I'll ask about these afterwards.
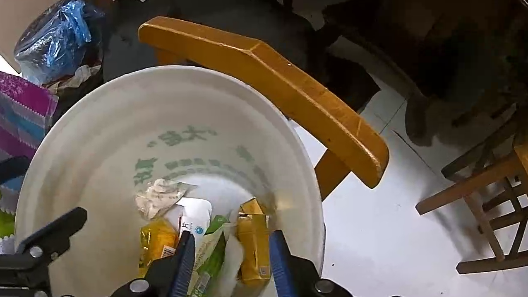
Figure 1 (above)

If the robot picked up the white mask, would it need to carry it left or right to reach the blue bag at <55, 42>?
left
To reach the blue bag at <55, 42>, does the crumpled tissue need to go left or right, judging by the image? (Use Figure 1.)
left
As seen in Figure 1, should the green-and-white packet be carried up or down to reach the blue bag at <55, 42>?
up
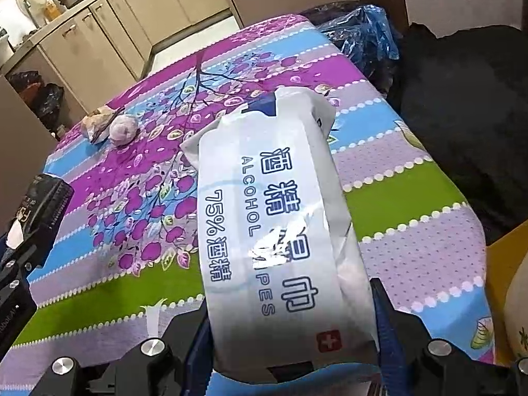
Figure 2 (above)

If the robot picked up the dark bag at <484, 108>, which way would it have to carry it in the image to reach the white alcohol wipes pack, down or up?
down
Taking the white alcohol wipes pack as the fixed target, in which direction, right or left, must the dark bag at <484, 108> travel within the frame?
left
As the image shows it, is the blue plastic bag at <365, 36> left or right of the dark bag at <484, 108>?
left
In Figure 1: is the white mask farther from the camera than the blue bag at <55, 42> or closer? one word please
closer
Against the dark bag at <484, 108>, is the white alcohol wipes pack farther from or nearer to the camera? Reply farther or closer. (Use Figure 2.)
closer
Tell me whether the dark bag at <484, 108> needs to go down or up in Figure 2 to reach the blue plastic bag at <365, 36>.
up
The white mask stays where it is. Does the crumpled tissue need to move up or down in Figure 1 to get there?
down
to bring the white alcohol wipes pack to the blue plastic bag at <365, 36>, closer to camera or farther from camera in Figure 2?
farther
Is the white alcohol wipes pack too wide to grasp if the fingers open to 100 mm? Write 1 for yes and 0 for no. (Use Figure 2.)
0
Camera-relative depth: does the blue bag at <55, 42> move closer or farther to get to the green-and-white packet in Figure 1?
closer
